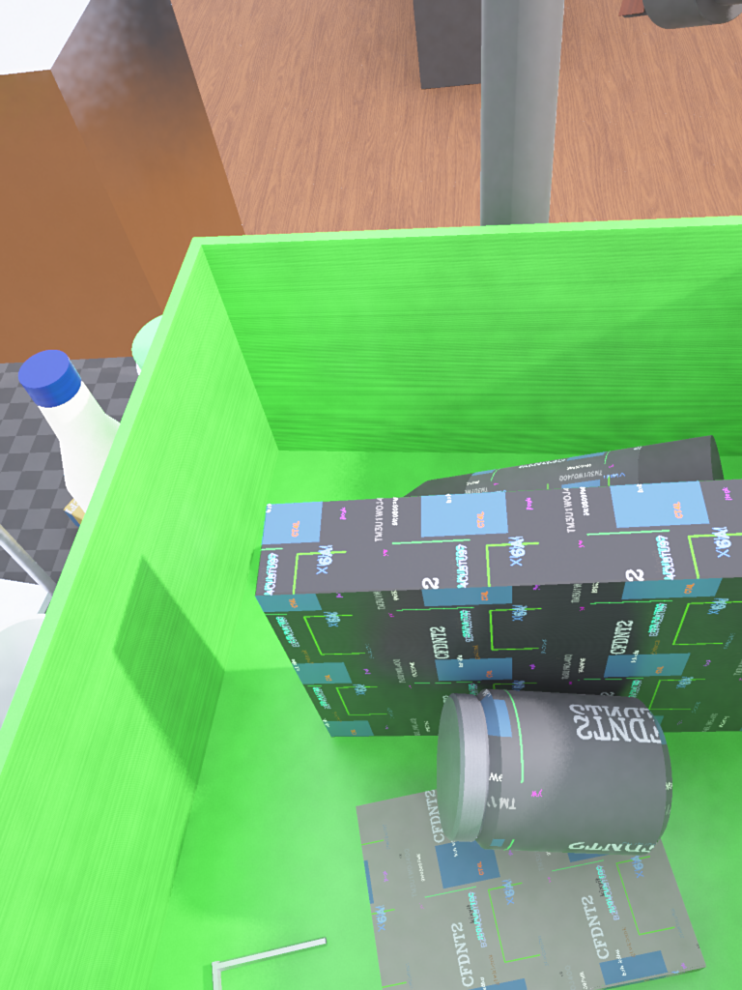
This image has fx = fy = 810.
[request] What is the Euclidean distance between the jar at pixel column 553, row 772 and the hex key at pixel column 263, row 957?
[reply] roughly 21.4 centimetres
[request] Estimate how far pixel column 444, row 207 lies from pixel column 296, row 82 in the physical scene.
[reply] roughly 94.6 centimetres
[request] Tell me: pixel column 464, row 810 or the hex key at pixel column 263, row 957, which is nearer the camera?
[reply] It looks like pixel column 464, row 810 is nearer.
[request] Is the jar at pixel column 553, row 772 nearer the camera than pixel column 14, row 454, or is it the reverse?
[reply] The closer one is the jar at pixel column 553, row 772.
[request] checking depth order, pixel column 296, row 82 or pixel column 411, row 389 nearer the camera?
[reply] Pixel column 411, row 389 is closer to the camera.
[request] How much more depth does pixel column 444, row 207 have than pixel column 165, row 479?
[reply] About 182.4 centimetres.
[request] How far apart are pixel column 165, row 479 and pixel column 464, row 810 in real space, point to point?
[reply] They're about 25.1 centimetres apart.
